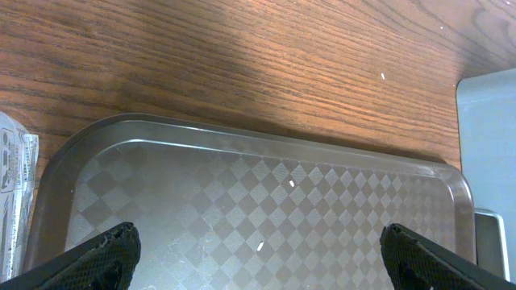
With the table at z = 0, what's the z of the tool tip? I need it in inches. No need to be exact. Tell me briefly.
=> The drop is 4 inches.
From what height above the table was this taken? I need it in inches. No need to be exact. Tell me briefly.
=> It's 7 inches up.
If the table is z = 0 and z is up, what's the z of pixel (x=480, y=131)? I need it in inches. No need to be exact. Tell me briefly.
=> It's 1 inch up.
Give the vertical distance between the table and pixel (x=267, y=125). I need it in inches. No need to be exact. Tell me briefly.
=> Its height is 0 inches.
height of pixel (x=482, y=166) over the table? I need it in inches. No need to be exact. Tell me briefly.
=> It's 1 inch up.
